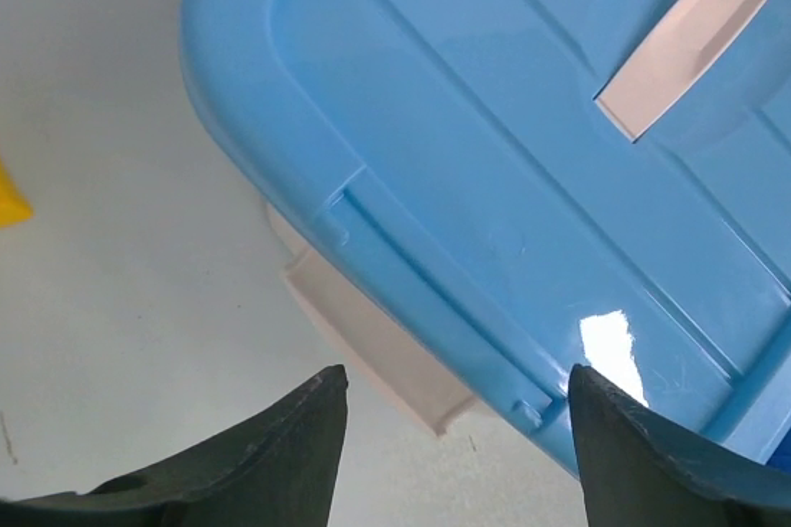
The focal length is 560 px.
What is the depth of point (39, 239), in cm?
27.6
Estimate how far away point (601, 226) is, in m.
0.193
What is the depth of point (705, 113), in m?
0.216
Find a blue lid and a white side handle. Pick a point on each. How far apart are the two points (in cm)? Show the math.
Blue lid: pixel (409, 110), depth ≈ 17.1 cm
White side handle: pixel (696, 30), depth ≈ 20.8 cm
Difference across the image ≈ 11.3 cm
Depth difference = 20.8 - 17.1 = 3.7 cm
Total distance = √(difference across the image² + depth difference²) = √(11.3² + 3.7²) = 11.9 cm
